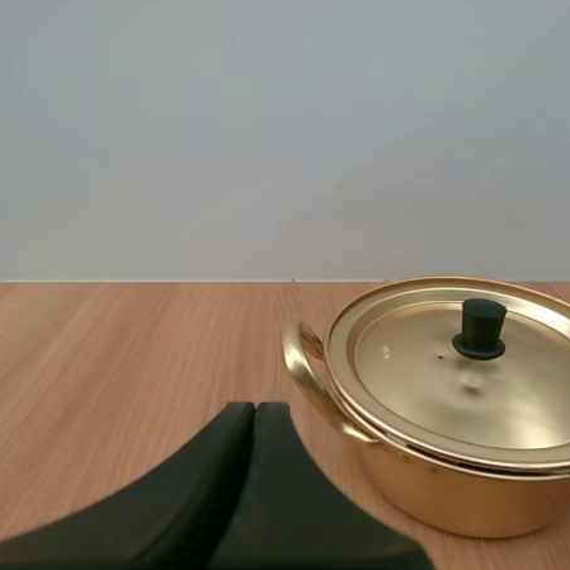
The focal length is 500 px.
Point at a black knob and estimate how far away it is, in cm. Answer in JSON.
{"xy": [477, 342], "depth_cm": 26.0}
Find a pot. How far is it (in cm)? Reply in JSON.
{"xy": [484, 395], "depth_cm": 23.9}
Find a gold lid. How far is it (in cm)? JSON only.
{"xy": [560, 403], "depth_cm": 23.5}
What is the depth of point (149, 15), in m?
0.388
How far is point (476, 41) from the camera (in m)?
0.399
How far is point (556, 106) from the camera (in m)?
0.425
